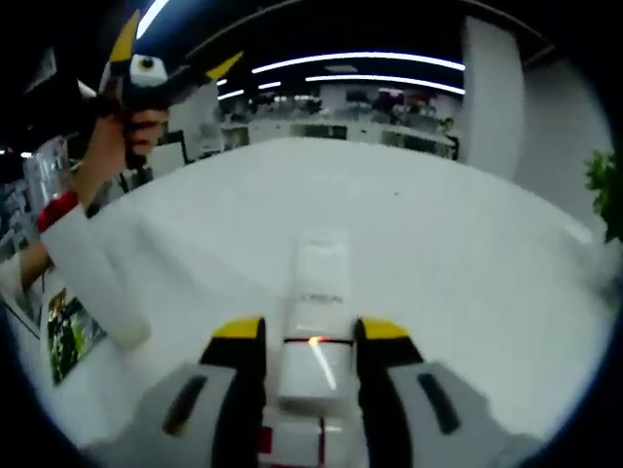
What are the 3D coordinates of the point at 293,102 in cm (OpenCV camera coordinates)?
(-43.5, -329.2, 446.3)

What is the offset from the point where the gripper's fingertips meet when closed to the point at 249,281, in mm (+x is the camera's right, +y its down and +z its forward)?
(-66, -10, 47)

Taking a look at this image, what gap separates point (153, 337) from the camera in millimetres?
112

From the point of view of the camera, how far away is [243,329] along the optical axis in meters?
0.090

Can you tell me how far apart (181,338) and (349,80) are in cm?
543.4

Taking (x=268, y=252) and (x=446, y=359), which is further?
(x=268, y=252)

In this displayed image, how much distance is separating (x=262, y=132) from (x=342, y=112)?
9.229 feet

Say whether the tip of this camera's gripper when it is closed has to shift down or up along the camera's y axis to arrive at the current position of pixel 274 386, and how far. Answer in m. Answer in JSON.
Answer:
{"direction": "down", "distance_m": 0.040}

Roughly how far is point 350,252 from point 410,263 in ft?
0.209

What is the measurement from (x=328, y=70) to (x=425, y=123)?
2824 mm

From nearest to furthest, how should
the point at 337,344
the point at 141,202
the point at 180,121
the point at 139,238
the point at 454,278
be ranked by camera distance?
the point at 337,344
the point at 454,278
the point at 139,238
the point at 141,202
the point at 180,121

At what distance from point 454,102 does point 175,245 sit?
574.9 centimetres

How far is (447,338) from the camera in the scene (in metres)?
0.113

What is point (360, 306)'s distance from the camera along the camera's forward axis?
14.9 centimetres

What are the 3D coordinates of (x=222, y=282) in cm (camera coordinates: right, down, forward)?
(-8.2, 4.7, 17.2)

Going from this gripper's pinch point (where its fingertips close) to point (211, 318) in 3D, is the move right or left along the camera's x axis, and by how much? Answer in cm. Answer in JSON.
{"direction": "left", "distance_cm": 9.0}

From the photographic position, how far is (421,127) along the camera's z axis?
2.750 meters

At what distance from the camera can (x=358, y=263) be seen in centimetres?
19.1

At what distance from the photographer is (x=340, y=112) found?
14.340 ft

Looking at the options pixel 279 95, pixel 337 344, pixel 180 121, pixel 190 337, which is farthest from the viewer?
pixel 279 95

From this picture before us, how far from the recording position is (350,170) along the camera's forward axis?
0.450 m

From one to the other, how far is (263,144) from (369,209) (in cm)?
70.4

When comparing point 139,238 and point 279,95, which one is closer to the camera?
point 139,238

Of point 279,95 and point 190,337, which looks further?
point 279,95

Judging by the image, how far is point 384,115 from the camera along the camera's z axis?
157.46 inches

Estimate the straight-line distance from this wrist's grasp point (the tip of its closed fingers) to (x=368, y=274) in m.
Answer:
0.067

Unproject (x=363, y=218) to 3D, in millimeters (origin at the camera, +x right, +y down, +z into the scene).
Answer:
(70, -16, 262)
